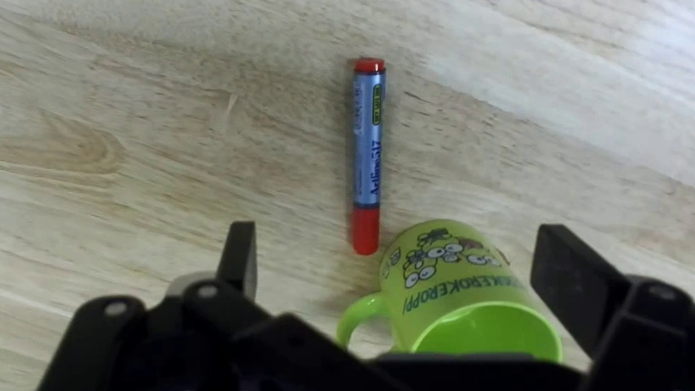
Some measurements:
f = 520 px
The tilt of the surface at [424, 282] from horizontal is 89 degrees.
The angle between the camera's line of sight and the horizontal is 65 degrees.
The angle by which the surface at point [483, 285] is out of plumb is 1 degree.
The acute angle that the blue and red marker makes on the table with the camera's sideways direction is 90 degrees.
